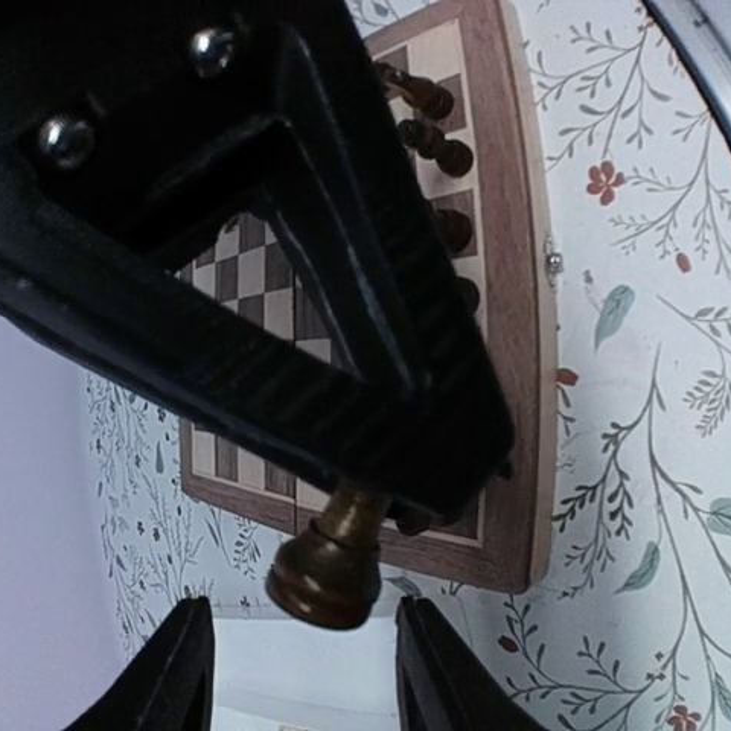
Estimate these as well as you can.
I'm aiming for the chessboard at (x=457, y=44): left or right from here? right
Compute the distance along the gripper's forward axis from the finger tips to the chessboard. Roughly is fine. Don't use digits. one hundred ninety-seven millimetres
